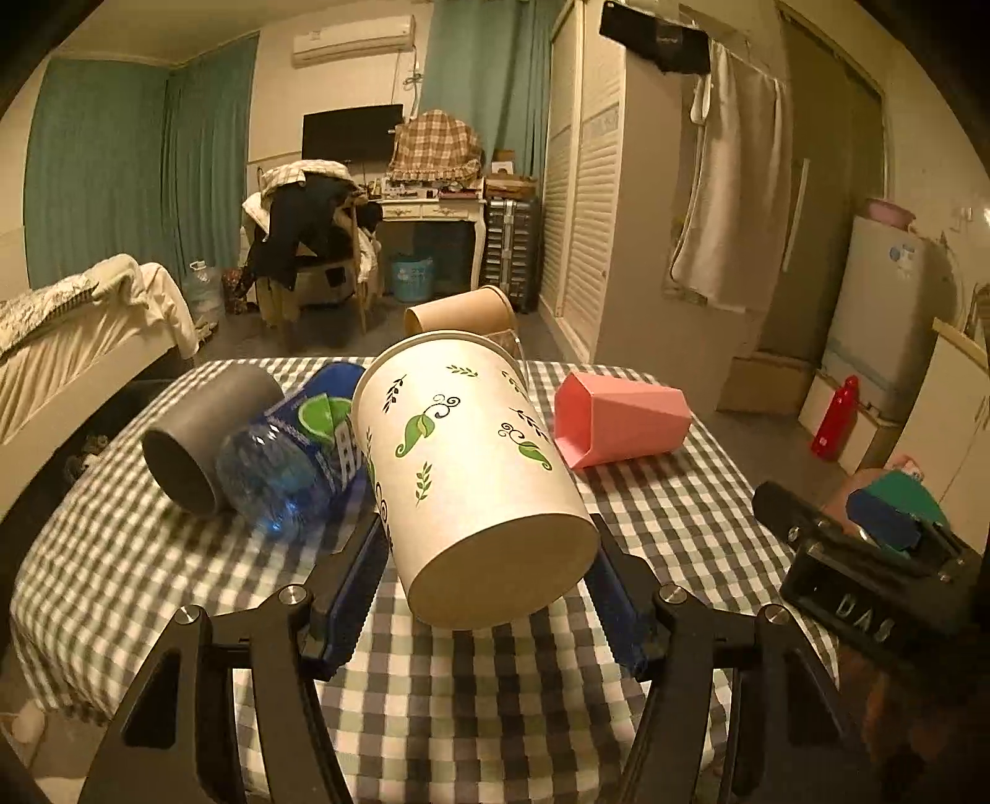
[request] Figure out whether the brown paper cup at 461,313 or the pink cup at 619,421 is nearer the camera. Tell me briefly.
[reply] Going with the pink cup.
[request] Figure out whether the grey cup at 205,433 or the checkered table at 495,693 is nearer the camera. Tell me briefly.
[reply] Going with the checkered table.
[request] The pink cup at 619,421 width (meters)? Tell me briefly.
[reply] About 0.059 metres.
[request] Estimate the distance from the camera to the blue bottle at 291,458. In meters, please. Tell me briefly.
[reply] 0.171 metres from the camera.
